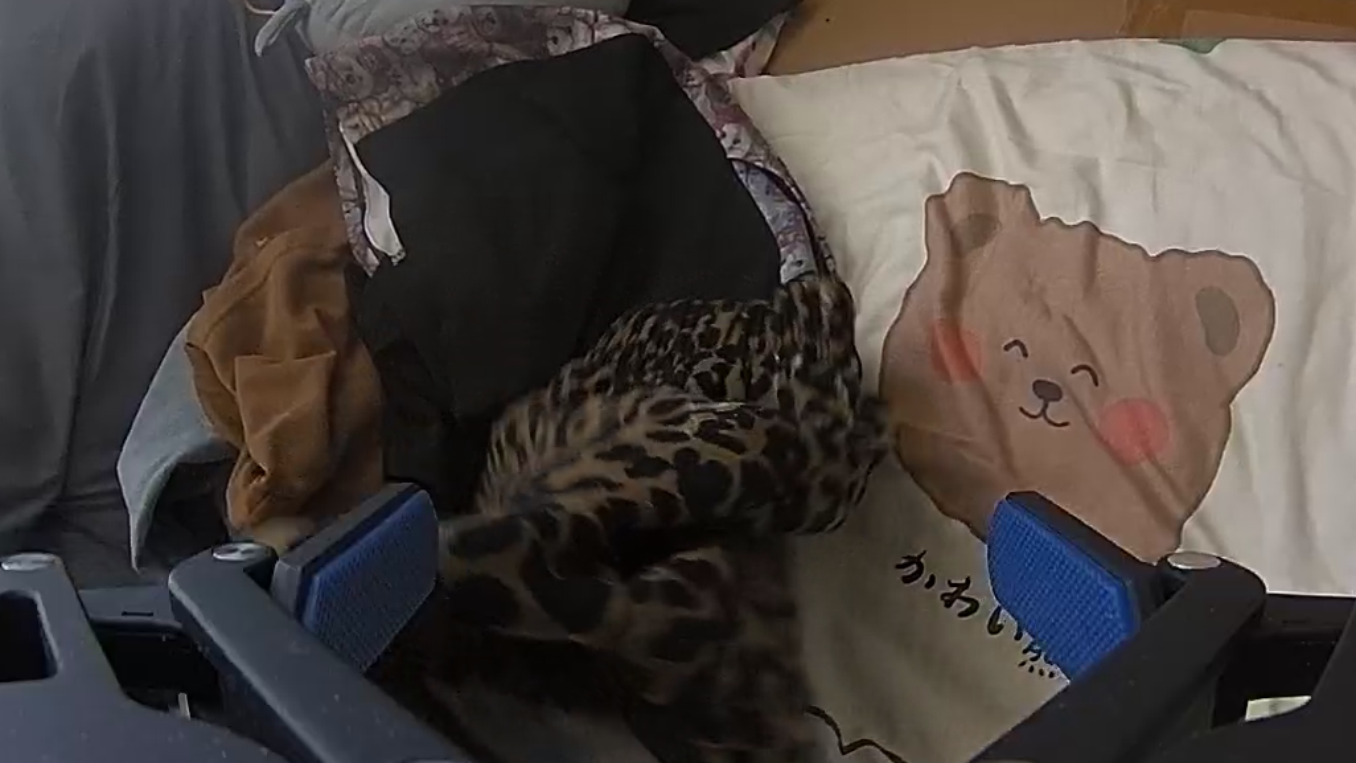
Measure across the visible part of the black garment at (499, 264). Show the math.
Physical span: about 25.6 cm
Endpoints: (373, 352), (704, 123)
Span in the image = sqrt((704 - 373)^2 + (352 - 123)^2) = 402 px
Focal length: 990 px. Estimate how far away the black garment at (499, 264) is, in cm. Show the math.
Depth = focal length * physical span / span in the image = 990 * 25.6 / 402 = 63.0 cm
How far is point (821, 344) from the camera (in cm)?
50.7
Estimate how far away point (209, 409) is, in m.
0.556
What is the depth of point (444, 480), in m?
0.554
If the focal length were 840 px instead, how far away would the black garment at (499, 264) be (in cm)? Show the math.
Depth = focal length * physical span / span in the image = 840 * 25.6 / 402 = 53.5 cm
